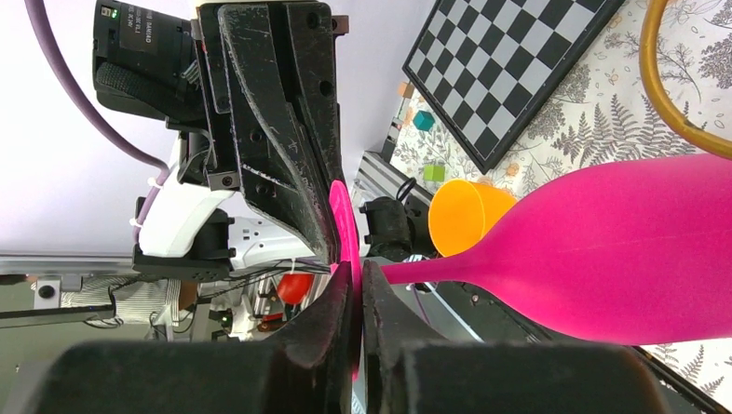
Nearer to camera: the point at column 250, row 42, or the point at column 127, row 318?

point at column 250, row 42

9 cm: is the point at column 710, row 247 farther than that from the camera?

yes

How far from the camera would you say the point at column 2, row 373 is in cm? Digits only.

204

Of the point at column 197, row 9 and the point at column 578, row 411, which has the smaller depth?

point at column 578, row 411

